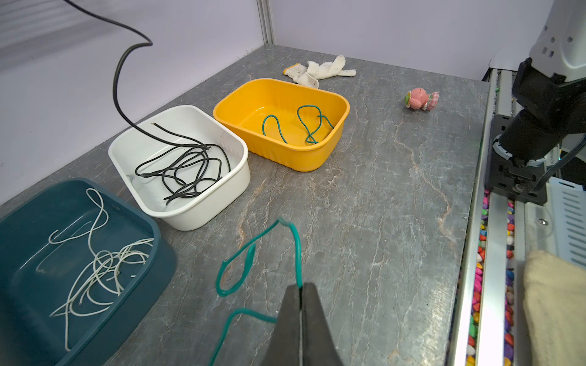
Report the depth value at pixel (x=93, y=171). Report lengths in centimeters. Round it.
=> It's roughly 42 cm from the lens.
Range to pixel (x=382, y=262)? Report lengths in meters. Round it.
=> Somewhere near 0.26 m.
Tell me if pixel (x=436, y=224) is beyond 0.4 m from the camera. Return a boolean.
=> False
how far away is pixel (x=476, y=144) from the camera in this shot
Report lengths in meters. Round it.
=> 0.38 m, roughly.
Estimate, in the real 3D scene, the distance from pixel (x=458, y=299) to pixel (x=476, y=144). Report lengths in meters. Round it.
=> Estimated: 0.28 m.
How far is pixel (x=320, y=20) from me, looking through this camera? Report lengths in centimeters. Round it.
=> Roughly 68 cm.
